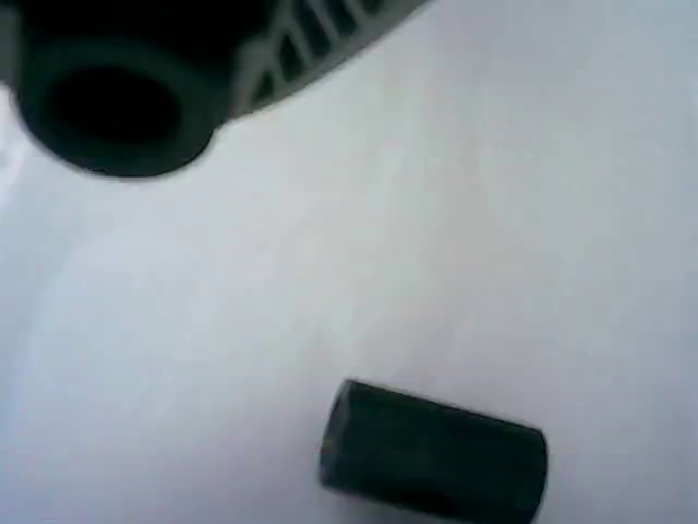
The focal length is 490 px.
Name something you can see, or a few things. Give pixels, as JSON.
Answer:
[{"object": "loose sleeve", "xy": [432, 448]}, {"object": "black sleeve", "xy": [110, 104]}]

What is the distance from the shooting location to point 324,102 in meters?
0.195

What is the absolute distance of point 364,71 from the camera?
0.625 ft
